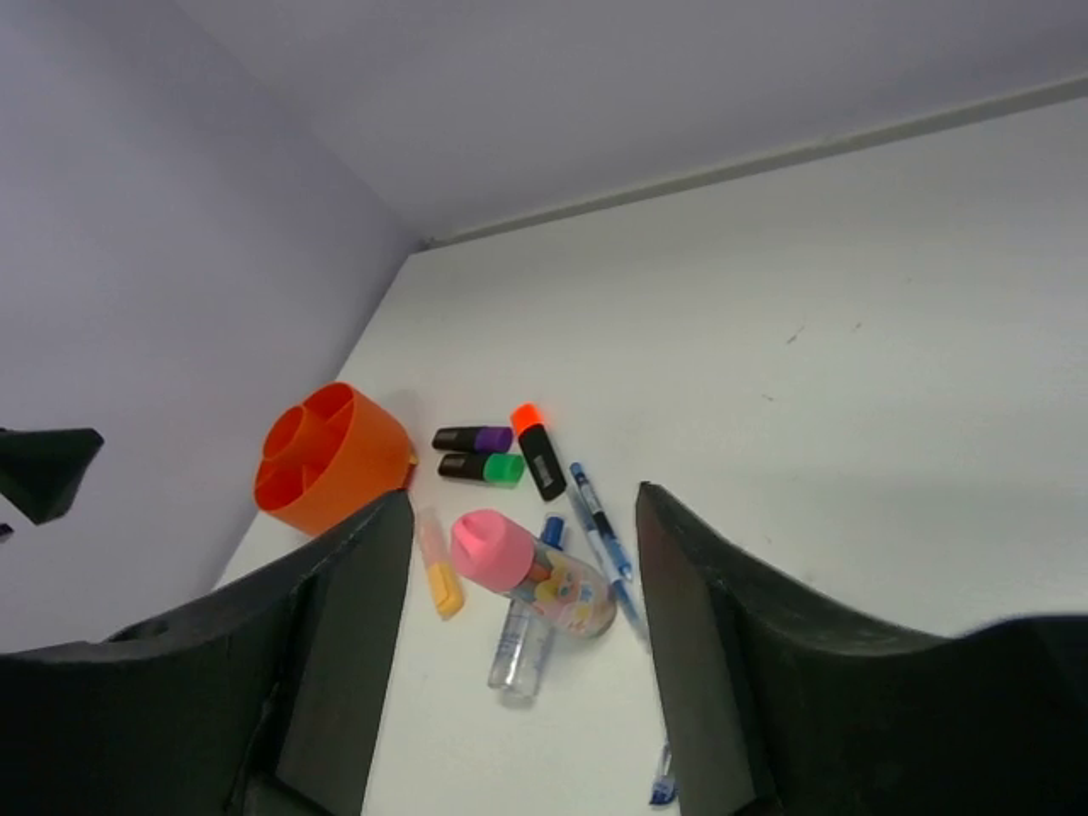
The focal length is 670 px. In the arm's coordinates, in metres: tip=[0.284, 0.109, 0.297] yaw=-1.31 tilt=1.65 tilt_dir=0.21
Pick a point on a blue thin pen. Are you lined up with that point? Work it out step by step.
Blue thin pen: pixel (614, 548)
Spot straight below the gripper: (877, 796)
Offset right in the image ≈ -0.119 m
Offset up in the image ≈ 0.177 m
Image right, in the arm's axes = (cos(yaw), sin(yaw)) = (cos(-1.31), sin(-1.31)) = (0.258, -0.966)
Image up, in the arm's axes = (-sin(yaw), cos(yaw)) = (0.966, 0.258)
Move = offset right · image right + offset up · image up = -0.119 · (0.258, -0.966) + 0.177 · (0.966, 0.258) = (0.140, 0.161) m
Target = tip + move = (0.284, 0.109) + (0.140, 0.161) = (0.424, 0.270) m
Distance to move = √(0.140² + 0.161²) = 0.213 m
Lined up (within 0.02 m)? 0.213 ≥ 0.02, so no
